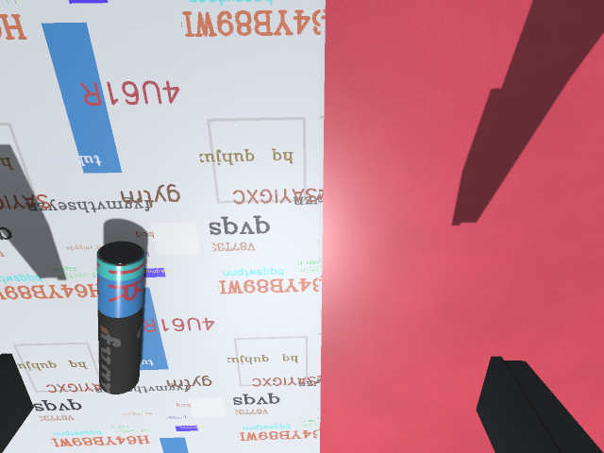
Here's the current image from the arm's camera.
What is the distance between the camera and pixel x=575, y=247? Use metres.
0.120 metres
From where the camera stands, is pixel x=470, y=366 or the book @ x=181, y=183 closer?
the book @ x=181, y=183
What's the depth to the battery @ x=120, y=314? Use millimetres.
99 millimetres
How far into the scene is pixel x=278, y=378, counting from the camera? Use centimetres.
12.6 centimetres
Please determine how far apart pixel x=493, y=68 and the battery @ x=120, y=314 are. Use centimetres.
10.7 centimetres
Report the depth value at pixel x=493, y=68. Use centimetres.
9.6 centimetres
